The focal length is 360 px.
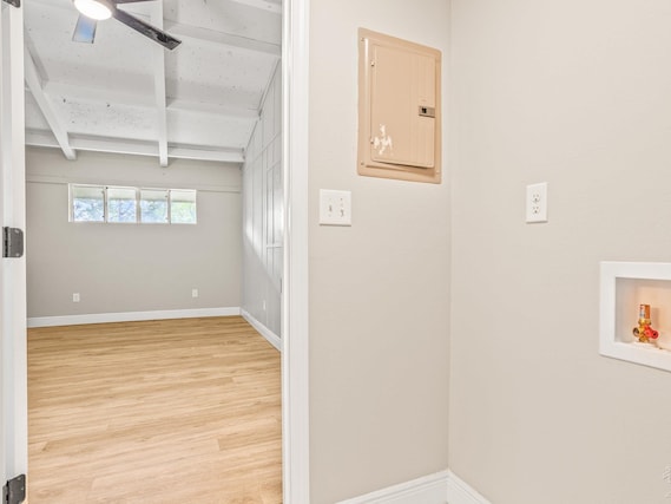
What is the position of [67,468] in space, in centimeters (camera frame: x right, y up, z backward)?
(-133, -107, -184)

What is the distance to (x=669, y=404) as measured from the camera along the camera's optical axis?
0.84 m

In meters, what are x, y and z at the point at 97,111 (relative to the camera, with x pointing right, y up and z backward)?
(-2.99, 1.77, -4.65)

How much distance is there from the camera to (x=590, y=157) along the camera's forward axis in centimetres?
101

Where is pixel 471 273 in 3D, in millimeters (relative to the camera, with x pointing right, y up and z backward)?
(555, -87, -1434)

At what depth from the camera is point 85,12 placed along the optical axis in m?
2.38

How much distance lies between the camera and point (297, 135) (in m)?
1.30

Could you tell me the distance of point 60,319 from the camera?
5382mm

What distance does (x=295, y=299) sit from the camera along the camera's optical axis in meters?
1.30

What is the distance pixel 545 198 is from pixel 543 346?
48 cm

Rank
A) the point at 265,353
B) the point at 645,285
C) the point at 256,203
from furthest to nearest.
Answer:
1. the point at 256,203
2. the point at 265,353
3. the point at 645,285

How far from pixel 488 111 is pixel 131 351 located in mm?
4202

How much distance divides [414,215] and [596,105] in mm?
691

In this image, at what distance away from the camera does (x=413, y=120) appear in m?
1.45

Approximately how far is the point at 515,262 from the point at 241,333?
420 cm

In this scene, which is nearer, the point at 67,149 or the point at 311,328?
the point at 311,328

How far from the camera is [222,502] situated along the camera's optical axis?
157 centimetres

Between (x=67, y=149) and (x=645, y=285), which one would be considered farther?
(x=67, y=149)

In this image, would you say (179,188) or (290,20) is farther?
(179,188)

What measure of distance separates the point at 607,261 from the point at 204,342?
424 cm

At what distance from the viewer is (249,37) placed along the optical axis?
3.38 m

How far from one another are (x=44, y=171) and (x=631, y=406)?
6.81 m

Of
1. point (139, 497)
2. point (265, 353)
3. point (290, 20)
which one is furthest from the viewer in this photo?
point (265, 353)
